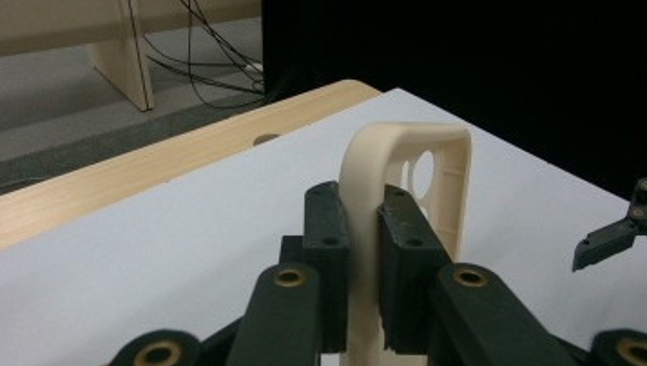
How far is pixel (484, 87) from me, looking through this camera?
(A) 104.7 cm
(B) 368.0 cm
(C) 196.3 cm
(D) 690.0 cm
(A)
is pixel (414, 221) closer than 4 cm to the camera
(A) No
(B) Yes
(A)
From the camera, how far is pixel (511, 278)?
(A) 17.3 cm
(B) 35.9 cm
(B)
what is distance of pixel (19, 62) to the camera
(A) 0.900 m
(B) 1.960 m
(B)
